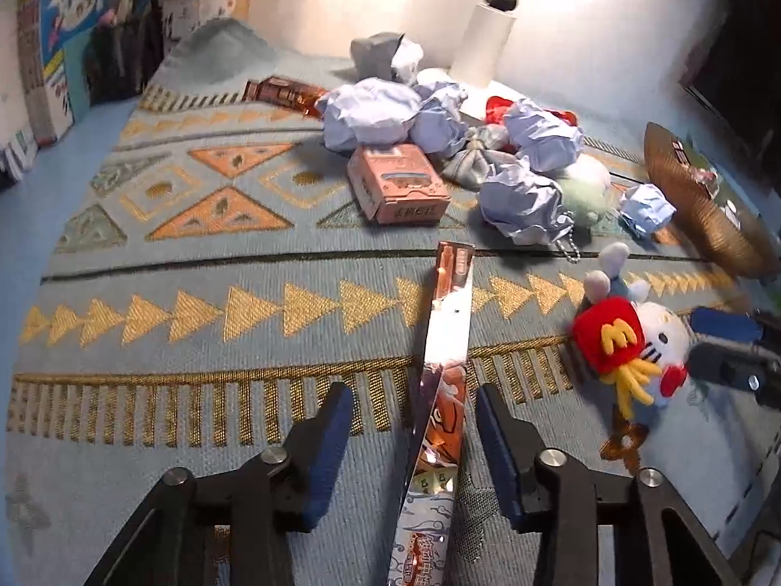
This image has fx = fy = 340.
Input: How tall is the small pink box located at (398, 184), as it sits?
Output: roughly 2.1 cm
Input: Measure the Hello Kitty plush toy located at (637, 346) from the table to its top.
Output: roughly 4.0 cm
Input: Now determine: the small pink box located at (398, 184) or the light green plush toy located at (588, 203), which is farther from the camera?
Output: the light green plush toy
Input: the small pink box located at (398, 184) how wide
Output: roughly 5.3 cm
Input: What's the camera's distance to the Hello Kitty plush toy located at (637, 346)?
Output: roughly 14.4 cm
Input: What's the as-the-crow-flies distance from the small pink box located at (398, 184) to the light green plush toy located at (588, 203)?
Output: roughly 13.7 cm
